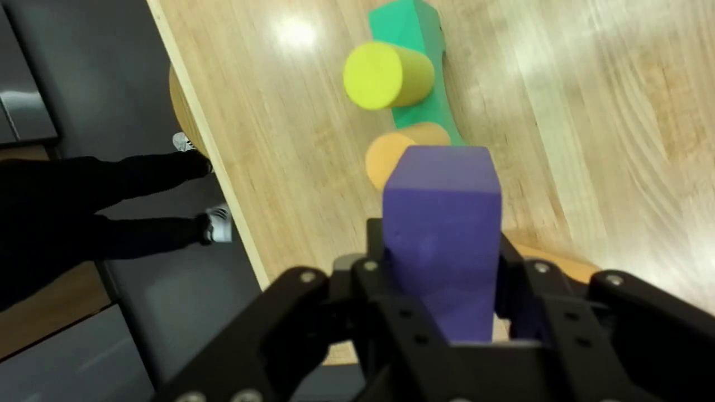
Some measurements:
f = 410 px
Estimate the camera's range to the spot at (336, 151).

Approximately 435 mm.

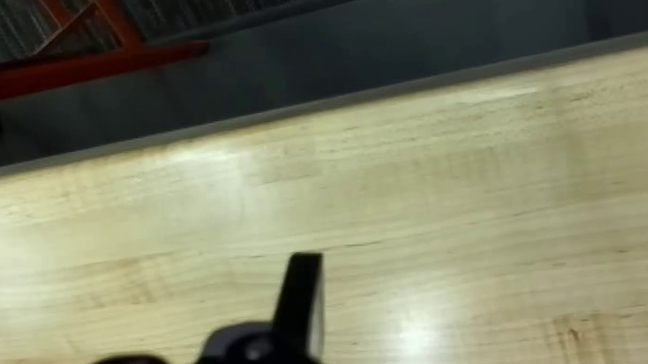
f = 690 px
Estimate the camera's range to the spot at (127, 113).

Approximately 1436 mm.

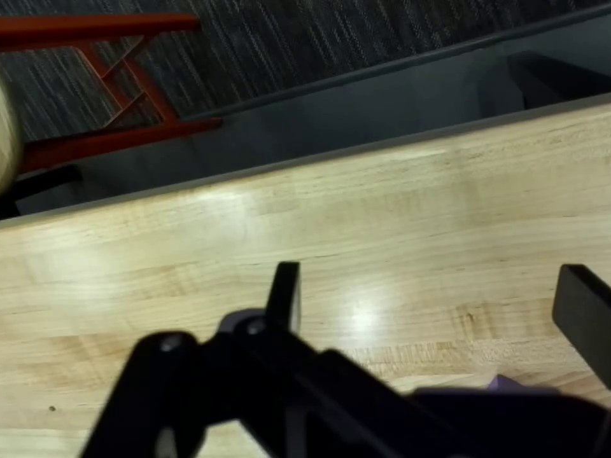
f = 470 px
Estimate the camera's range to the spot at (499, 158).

Approximately 248 mm.

